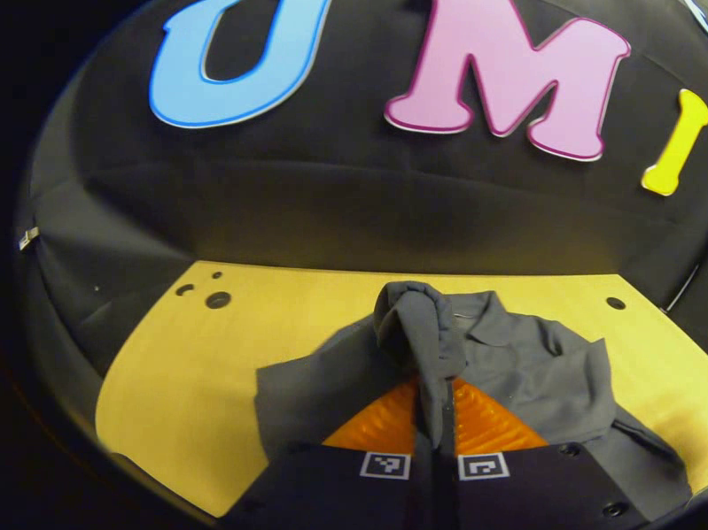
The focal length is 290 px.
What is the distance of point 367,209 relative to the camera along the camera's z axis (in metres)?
0.45

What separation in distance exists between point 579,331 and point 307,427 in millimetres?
478

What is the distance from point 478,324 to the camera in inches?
15.52

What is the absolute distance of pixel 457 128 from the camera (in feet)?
1.05

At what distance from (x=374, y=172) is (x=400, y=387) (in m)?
0.34

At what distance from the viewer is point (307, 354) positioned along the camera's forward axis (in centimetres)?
39.8

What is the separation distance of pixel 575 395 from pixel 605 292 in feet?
1.28

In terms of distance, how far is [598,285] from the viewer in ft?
1.58

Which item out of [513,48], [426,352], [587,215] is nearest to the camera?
[426,352]

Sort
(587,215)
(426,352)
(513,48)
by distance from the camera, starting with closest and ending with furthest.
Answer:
(426,352)
(513,48)
(587,215)

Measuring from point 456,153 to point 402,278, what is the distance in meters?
0.29

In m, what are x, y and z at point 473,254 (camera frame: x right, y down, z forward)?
(0.222, -0.022, 0.493)

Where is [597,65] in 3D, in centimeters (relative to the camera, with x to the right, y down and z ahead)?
(32.1, -34.3, 19.3)

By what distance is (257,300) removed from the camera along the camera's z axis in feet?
1.66

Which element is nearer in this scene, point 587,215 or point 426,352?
point 426,352

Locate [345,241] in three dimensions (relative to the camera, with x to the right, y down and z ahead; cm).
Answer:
(-1.7, -4.6, 50.9)

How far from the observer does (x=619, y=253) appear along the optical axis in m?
0.44

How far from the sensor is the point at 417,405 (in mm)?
111

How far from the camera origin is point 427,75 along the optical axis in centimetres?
27.4

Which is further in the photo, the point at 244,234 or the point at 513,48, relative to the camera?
the point at 244,234

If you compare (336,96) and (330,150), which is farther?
(330,150)

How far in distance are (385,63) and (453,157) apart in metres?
0.18

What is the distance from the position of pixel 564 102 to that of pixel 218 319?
2.228ft
